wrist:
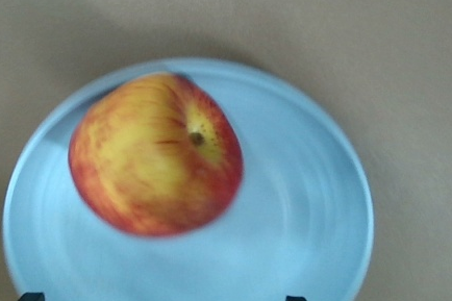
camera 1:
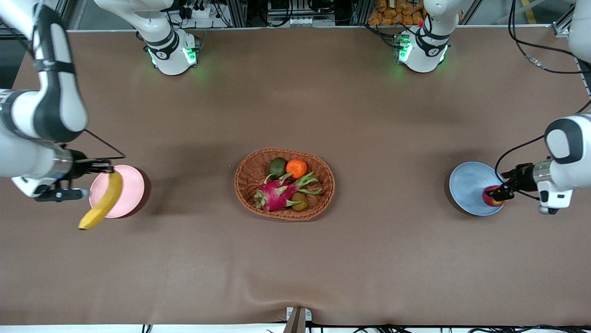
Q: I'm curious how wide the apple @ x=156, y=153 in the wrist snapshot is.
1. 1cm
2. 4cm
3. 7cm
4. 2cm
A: 3. 7cm
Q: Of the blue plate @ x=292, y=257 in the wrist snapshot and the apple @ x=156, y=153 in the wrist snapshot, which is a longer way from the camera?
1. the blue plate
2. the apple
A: 1. the blue plate
